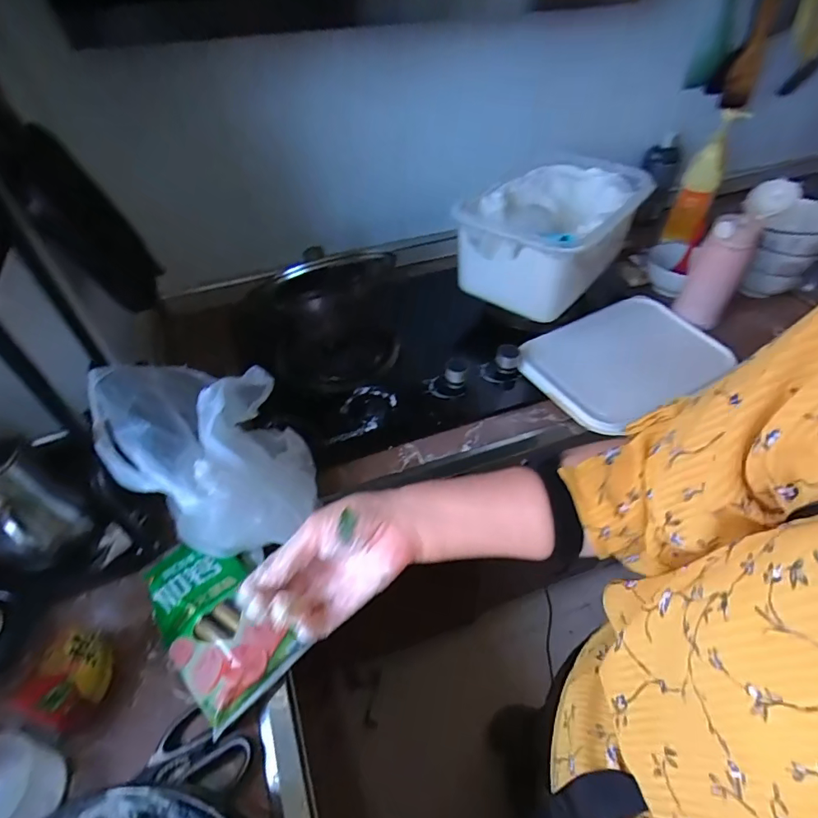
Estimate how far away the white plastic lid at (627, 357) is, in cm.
77.7
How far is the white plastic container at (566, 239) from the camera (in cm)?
80.3
